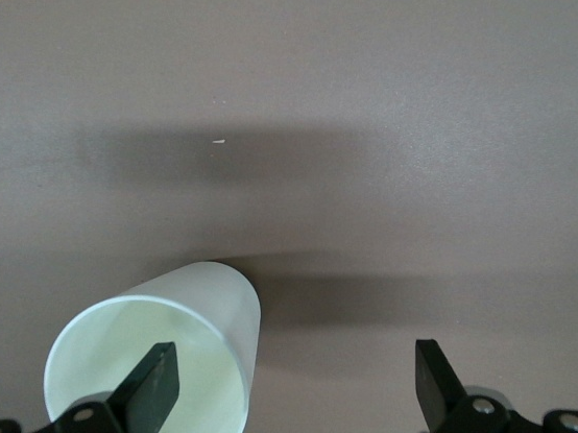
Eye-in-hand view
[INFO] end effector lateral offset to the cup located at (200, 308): left by 0.035 metres
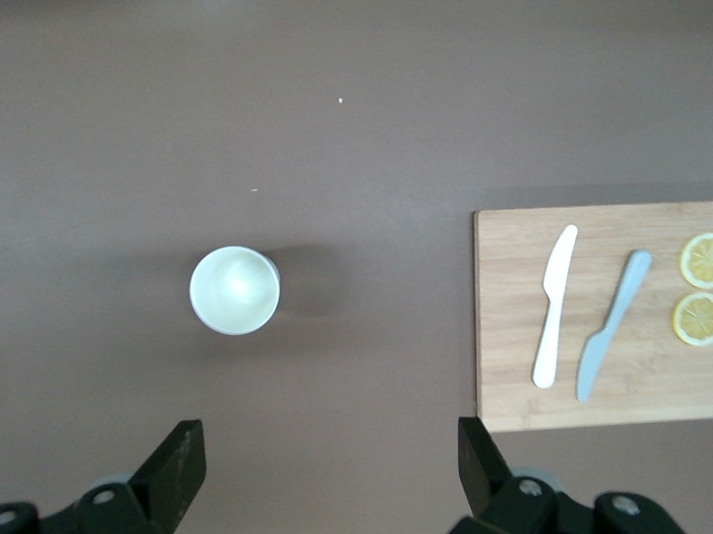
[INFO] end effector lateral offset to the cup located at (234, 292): left by 0.113 metres
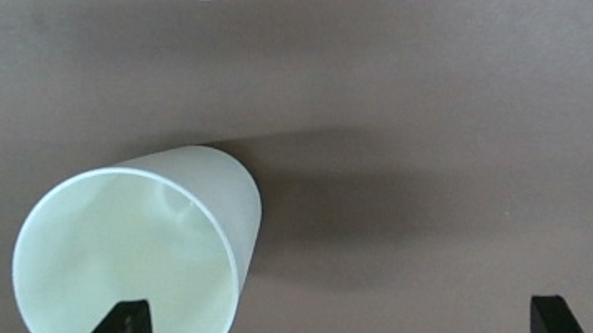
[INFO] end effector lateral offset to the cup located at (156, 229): left by 0.088 metres
